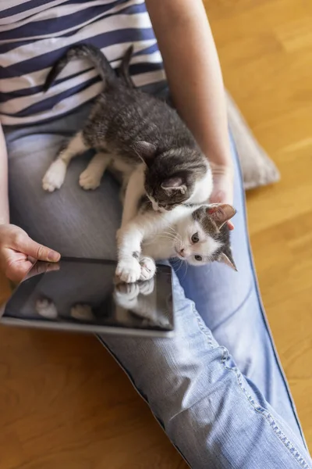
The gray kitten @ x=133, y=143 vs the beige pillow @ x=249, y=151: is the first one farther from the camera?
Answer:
nope
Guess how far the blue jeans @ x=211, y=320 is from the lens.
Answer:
98.8 cm
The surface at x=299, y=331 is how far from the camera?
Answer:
112.4 cm
